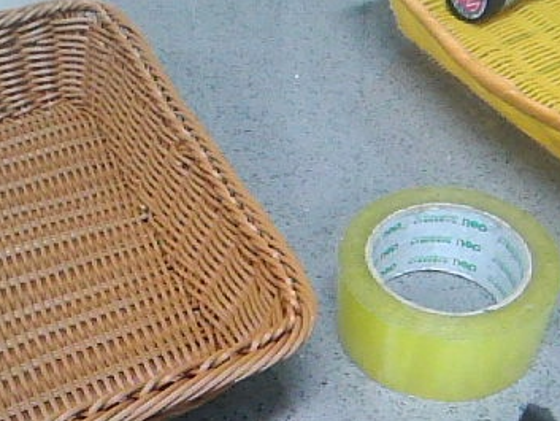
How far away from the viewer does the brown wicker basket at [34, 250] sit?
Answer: The camera is 43.8 centimeters from the brown wicker basket at [34, 250].
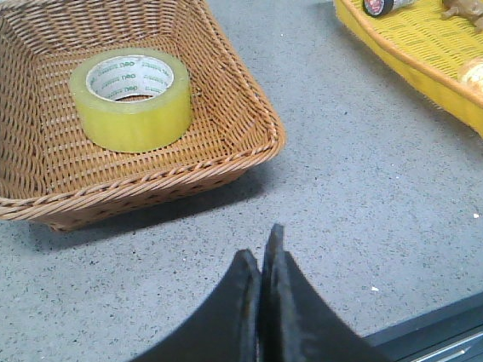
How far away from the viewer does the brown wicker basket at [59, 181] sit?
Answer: The camera is 38.0 centimeters from the brown wicker basket at [59, 181].
